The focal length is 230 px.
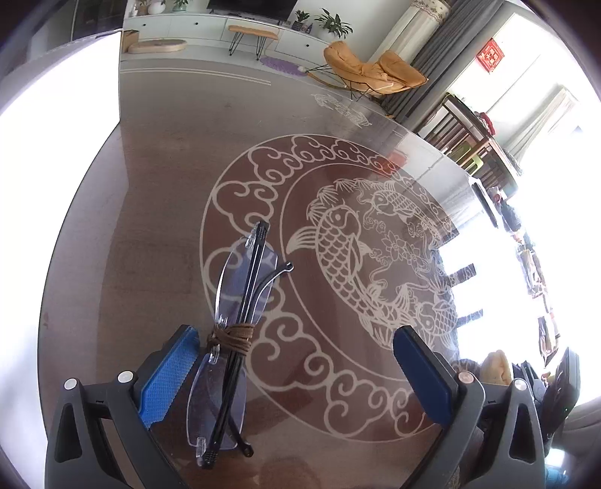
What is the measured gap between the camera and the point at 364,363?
0.491 ft

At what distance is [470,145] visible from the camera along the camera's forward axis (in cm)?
150.4

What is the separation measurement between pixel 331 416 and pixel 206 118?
0.938 ft

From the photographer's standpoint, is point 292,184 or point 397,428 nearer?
point 397,428

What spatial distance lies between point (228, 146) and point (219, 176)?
0.143 ft

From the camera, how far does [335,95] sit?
363mm

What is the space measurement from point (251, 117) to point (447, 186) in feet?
1.34

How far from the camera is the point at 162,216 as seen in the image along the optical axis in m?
0.14

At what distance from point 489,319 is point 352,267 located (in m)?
0.28

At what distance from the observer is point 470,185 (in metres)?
0.52

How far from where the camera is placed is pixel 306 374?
0.432ft

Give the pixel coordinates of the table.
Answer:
(158, 210)

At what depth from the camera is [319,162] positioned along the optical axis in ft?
0.75

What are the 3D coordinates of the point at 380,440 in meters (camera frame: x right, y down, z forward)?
(0.064, 0.134, 0.126)

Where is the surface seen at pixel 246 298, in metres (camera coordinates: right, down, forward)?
(-0.028, 0.022, 0.131)

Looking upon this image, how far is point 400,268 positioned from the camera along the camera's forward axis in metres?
0.21

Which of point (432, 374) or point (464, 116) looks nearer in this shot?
point (432, 374)

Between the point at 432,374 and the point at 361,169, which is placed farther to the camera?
the point at 361,169
